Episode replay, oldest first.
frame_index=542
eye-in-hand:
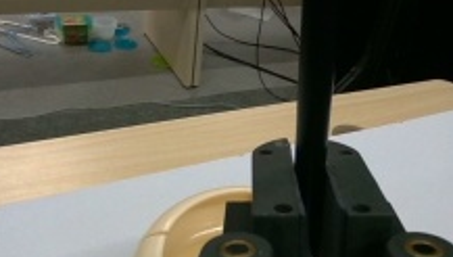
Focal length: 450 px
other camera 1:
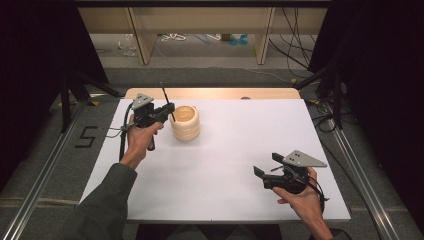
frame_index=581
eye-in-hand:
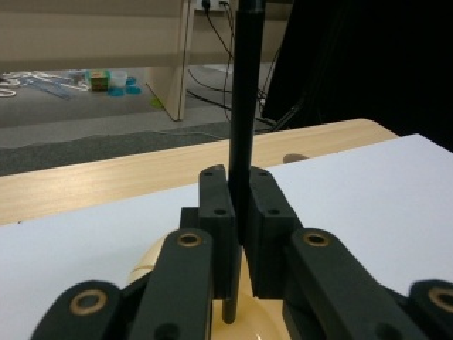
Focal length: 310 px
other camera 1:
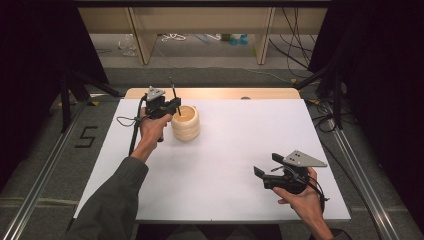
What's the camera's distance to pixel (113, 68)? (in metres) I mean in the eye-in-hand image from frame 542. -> 1.882
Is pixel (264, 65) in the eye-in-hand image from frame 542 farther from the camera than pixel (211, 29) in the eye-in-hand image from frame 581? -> Yes.
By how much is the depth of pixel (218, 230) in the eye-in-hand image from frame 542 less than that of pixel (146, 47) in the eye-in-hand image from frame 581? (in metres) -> 1.177
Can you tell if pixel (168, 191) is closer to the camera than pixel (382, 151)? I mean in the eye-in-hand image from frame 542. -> Yes.
